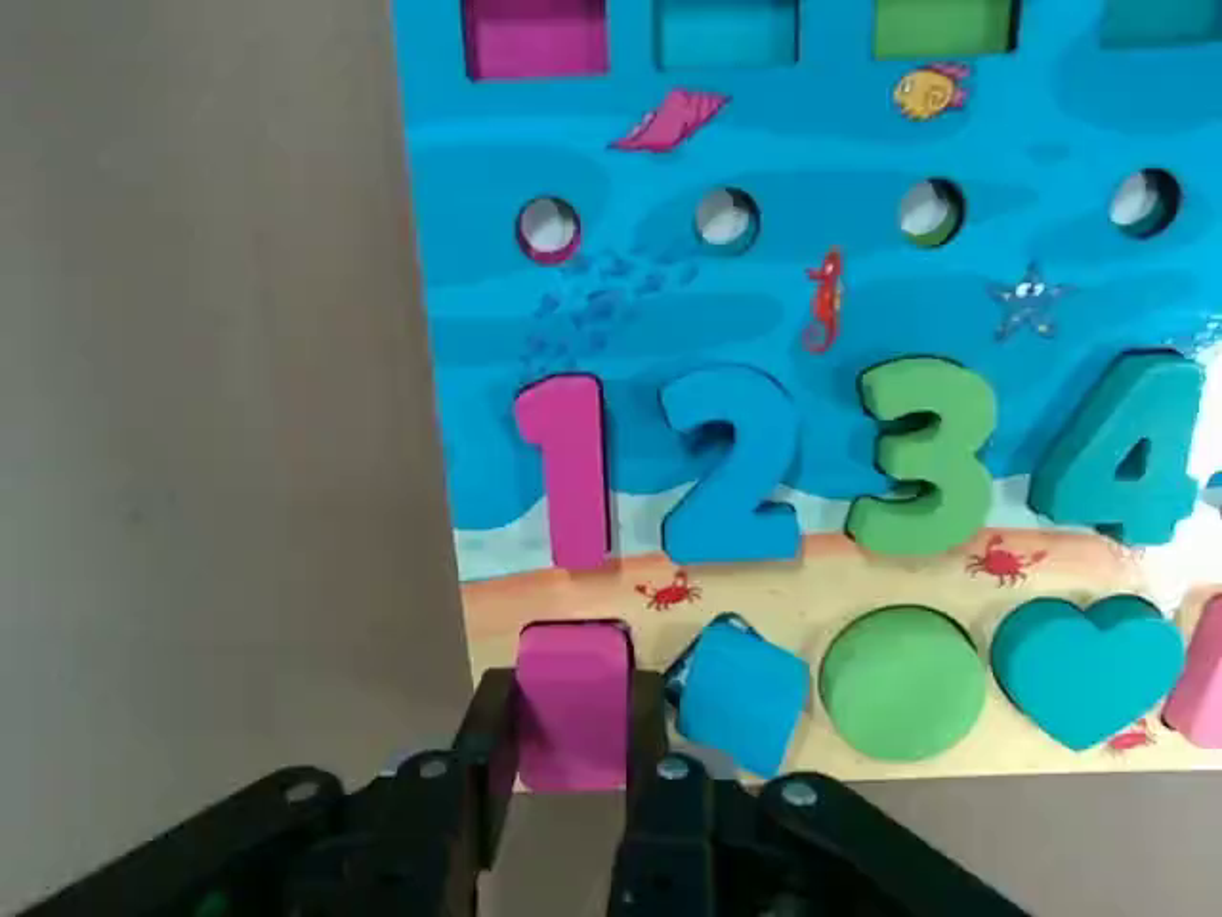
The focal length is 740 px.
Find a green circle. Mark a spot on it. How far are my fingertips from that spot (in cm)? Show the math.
Where the fingertips would meet: pixel (575, 709), depth ≈ 15.6 cm
Green circle: pixel (902, 677), depth ≈ 16.0 cm
Ahead = object depth − fingertip depth = 16.0 − 15.6 = 0.4 cm
Right of the fingertips ≈ 7.1 cm
Down from the fingertips ≈ -0.6 cm
Total distance = √(ahead² + right² + down²) = √(0.4² + 7.1² + (-0.6)²) = 7.1 cm
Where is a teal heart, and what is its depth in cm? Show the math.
Pixel: (1093, 669)
Edge pixels: (1028, 714), (1142, 599)
Size in pixels = √((1142 − 1028)² + (714 − 599)²) = 162 px
True size ≈ 3.5 cm
Distance = focal length × true size / size in pixels = 740 × 3.5 / 162 = 16.0 cm
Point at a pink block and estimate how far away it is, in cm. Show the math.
Pixel: (575, 667)
Edge pixels: (575, 623), (575, 789)
Size in pixels = 789 − 623 = 166 px
True size ≈ 3.4 cm
Distance = focal length × true size / size in pixels = 740 × 3.4 / 166 = 15.2 cm
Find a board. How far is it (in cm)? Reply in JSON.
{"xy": [821, 300], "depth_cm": 14.4}
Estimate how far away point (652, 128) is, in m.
0.135
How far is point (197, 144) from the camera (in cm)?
14.0
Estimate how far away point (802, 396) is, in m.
0.149
